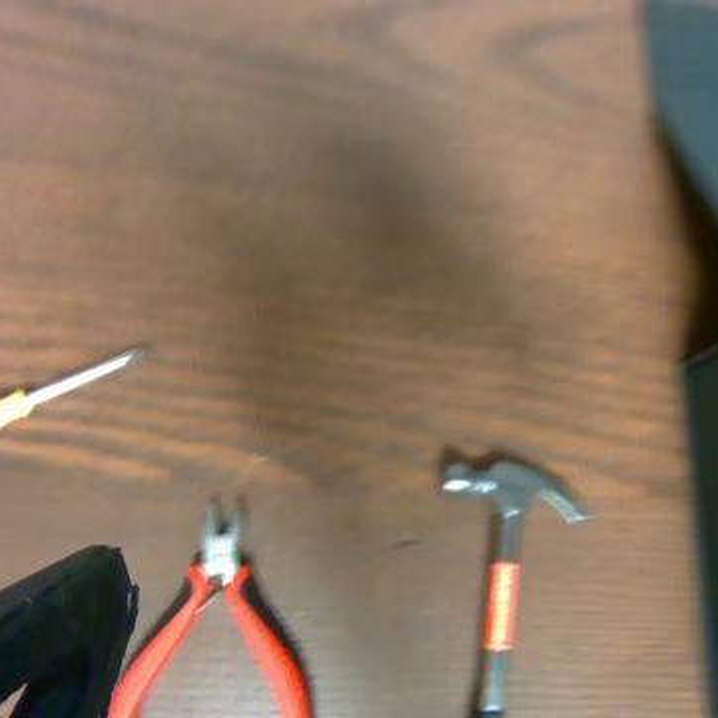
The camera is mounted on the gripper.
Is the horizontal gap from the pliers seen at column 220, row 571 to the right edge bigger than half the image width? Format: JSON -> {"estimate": "yes"}
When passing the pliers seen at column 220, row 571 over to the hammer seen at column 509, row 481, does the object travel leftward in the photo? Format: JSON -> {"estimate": "no"}
